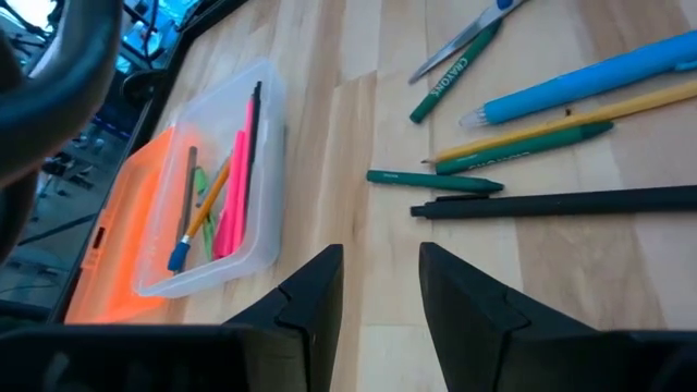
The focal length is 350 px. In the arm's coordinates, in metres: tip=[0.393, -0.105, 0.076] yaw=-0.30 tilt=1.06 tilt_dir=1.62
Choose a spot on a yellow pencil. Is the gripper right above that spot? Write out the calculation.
Yellow pencil: pixel (673, 94)
Spot straight below the gripper: (465, 325)
Offset right in the image ≈ 0.114 m
Offset up in the image ≈ 0.080 m
Image right, in the arm's axes = (cos(yaw), sin(yaw)) = (cos(-0.30), sin(-0.30)) = (0.955, -0.296)
Image up, in the arm's axes = (-sin(yaw), cos(yaw)) = (0.296, 0.955)
Move = offset right · image right + offset up · image up = 0.114 · (0.955, -0.296) + 0.080 · (0.296, 0.955) = (0.133, 0.043) m
Target = tip + move = (0.393, -0.105) + (0.133, 0.043) = (0.526, -0.062) m
Length of the move = √(0.133² + 0.043²) = 0.140 m
Lined up (within 0.02 m)? 0.140 ≥ 0.02, so no
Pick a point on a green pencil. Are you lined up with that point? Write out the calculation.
Green pencil: pixel (567, 136)
Spot straight below the gripper: (465, 325)
Offset right in the image ≈ 0.071 m
Offset up in the image ≈ 0.078 m
Image right, in the arm's axes = (cos(yaw), sin(yaw)) = (cos(-0.30), sin(-0.30)) = (0.955, -0.296)
Image up, in the arm's axes = (-sin(yaw), cos(yaw)) = (0.296, 0.955)
Move = offset right · image right + offset up · image up = 0.071 · (0.955, -0.296) + 0.078 · (0.296, 0.955) = (0.091, 0.053) m
Target = tip + move = (0.393, -0.105) + (0.091, 0.053) = (0.484, -0.052) m
Length of the move = √(0.091² + 0.053²) = 0.105 m
Lined up (within 0.02 m)? 0.105 ≥ 0.02, so no
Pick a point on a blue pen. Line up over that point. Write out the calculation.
Blue pen: pixel (667, 56)
Spot straight below the gripper: (465, 325)
Offset right in the image ≈ 0.119 m
Offset up in the image ≈ 0.097 m
Image right, in the arm's axes = (cos(yaw), sin(yaw)) = (cos(-0.30), sin(-0.30)) = (0.955, -0.296)
Image up, in the arm's axes = (-sin(yaw), cos(yaw)) = (0.296, 0.955)
Move = offset right · image right + offset up · image up = 0.119 · (0.955, -0.296) + 0.097 · (0.296, 0.955) = (0.142, 0.057) m
Target = tip + move = (0.393, -0.105) + (0.142, 0.057) = (0.535, -0.048) m
Length of the move = √(0.142² + 0.057²) = 0.153 m
Lined up before moving (within 0.02 m)? 0.153 ≥ 0.02, so no
